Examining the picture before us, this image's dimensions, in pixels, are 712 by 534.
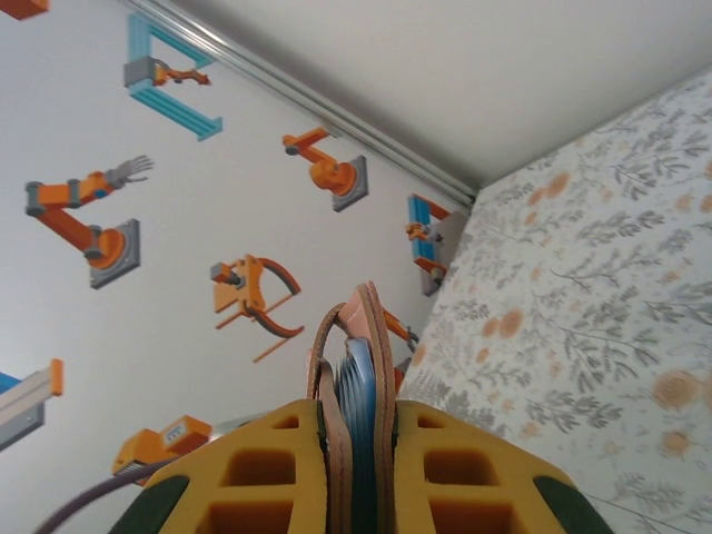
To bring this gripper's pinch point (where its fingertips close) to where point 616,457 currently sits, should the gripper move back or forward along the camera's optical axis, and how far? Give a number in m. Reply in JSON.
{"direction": "forward", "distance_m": 0.233}

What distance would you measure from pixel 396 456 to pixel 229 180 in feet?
2.46

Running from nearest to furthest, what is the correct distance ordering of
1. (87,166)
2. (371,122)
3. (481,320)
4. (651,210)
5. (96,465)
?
1. (651,210)
2. (481,320)
3. (96,465)
4. (87,166)
5. (371,122)

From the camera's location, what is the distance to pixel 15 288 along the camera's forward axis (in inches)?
25.32

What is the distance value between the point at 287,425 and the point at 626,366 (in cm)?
36.5

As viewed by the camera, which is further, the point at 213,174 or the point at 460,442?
the point at 213,174

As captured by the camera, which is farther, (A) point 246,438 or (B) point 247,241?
(B) point 247,241

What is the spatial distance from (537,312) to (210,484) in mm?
488

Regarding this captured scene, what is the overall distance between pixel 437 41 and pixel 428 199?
0.32m

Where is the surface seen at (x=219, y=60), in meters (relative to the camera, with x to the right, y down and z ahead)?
(-0.250, -0.373, 0.791)

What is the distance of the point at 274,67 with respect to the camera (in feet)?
2.61

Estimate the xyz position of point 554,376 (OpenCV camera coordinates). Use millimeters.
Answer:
(191, 107, 422)

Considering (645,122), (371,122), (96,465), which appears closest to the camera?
(645,122)

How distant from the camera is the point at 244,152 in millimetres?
777

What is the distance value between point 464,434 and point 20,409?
0.76m

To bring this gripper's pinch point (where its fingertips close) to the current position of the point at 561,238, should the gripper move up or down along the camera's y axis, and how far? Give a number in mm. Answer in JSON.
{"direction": "up", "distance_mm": 67}

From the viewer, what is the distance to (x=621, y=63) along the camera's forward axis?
53.8 cm

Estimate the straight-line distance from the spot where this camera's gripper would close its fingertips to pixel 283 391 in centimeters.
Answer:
67.8

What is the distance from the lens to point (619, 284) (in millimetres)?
404

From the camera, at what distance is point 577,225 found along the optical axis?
1.648ft

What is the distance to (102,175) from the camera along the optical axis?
70.3cm

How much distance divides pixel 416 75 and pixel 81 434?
75.4cm

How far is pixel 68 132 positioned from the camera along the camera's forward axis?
69.8cm

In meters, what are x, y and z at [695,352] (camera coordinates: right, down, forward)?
(0.243, 0.062, 0.311)

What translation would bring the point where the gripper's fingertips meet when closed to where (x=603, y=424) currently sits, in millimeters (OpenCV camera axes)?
(197, 93, 256)

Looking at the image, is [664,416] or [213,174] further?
[213,174]

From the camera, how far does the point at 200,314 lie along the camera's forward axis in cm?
71.5
